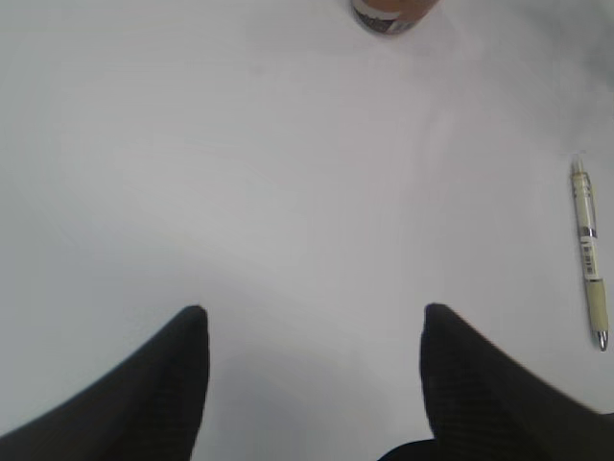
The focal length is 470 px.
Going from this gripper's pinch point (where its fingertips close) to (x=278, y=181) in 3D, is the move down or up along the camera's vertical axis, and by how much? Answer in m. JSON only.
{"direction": "up", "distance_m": 0.054}

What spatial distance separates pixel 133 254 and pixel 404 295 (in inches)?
7.06

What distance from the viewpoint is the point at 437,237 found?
33.5 centimetres

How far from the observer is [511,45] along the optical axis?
0.361m

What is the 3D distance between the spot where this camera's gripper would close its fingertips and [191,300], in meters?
0.190

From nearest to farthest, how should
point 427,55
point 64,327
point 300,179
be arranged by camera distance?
1. point 64,327
2. point 300,179
3. point 427,55

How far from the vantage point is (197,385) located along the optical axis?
10.8 centimetres

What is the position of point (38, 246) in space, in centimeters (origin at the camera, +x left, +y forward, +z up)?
(15.6, 27.8, -1.8)

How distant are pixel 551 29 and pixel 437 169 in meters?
0.150

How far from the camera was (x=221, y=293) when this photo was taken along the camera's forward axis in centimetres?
29.8

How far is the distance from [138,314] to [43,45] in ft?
0.564

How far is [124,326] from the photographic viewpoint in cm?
28.4

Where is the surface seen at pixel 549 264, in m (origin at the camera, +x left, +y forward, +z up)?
(-0.180, 0.354, -0.037)

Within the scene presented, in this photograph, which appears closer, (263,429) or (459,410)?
(459,410)

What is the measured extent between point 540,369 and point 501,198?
0.415 feet

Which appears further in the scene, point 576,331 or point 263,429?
point 576,331

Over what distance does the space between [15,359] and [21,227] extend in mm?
75

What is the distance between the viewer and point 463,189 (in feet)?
1.126

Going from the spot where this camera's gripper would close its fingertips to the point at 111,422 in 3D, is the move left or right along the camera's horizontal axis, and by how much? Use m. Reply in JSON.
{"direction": "left", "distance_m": 0.031}

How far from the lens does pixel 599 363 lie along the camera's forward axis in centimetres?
35.6

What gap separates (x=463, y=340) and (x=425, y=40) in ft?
0.972

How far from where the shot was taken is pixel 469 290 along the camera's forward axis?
0.337 metres

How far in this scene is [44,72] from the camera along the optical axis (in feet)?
0.940

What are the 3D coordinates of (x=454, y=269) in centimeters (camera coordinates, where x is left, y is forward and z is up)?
(-10.4, 33.6, -3.9)

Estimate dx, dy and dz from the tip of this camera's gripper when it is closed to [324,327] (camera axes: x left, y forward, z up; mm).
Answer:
(-9, 191, -43)

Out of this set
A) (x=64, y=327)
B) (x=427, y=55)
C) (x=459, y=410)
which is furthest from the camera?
(x=427, y=55)

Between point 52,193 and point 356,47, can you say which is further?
point 356,47
